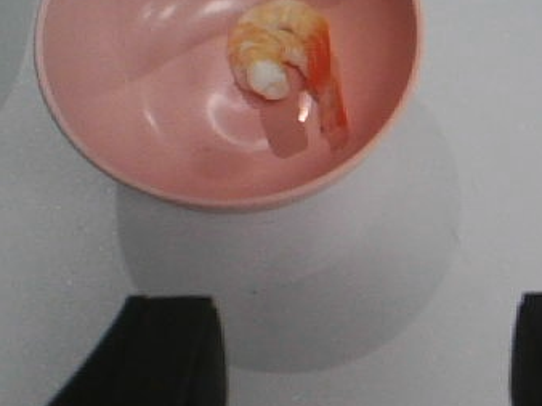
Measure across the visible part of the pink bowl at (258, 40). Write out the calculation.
Real size ~ 13.2 cm
Edge pixels: (36, 40), (419, 40)
Size in the image = 419 - 36 = 383 px
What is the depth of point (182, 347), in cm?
10.1
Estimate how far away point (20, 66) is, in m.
0.335
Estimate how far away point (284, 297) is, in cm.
30.3
